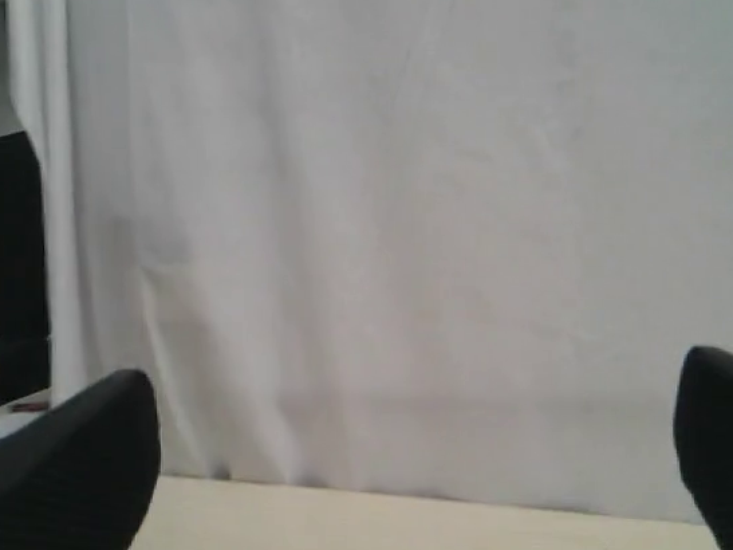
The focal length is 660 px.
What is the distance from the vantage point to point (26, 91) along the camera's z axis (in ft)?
2.849

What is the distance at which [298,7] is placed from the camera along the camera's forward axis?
0.740 metres

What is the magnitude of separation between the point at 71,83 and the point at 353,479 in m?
0.623

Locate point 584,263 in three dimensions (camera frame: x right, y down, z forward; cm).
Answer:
(21.9, -1.1, 65.7)

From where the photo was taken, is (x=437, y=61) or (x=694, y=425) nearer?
(x=694, y=425)

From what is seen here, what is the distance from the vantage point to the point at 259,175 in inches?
31.04

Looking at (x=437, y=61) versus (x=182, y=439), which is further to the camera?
(x=182, y=439)

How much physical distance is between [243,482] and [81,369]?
0.913ft

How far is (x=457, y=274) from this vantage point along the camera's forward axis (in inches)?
28.16

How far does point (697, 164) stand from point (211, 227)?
1.793 ft

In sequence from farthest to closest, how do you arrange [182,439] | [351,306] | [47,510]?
[182,439] → [351,306] → [47,510]

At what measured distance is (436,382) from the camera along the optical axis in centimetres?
75.1

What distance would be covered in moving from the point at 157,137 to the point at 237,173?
4.78 inches

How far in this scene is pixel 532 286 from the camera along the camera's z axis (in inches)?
26.93

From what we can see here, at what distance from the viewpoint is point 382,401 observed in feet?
2.574

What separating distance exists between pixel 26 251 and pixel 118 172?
0.518m

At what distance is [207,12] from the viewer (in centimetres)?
78.4

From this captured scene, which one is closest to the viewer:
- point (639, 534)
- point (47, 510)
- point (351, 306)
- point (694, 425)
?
point (47, 510)

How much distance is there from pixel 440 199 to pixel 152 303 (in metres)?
0.416

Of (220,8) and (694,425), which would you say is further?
(220,8)

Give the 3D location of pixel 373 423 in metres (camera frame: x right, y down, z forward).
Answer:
(0.008, 0.176, 0.795)

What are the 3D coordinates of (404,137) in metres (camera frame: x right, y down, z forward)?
(0.041, -0.150, 0.714)

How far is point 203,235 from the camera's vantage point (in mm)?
831
